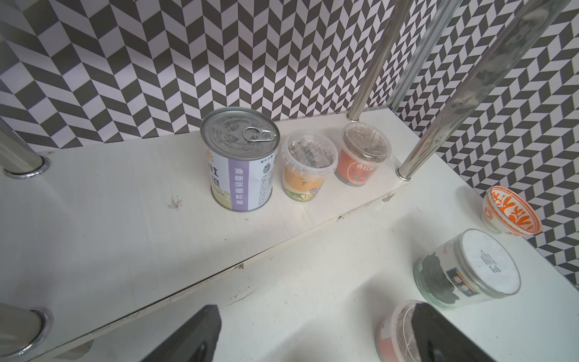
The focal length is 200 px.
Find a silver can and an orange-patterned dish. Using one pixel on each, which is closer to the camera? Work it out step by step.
Silver can: pixel (240, 134), depth ≈ 20.0 cm
Orange-patterned dish: pixel (499, 216), depth ≈ 41.1 cm
Depths: 20.0 < 41.1
Closer: silver can
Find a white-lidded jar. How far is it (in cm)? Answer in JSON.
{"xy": [467, 273], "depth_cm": 25.8}
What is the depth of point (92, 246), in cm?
18.3
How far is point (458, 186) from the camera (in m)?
0.521
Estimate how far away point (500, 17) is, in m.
0.470
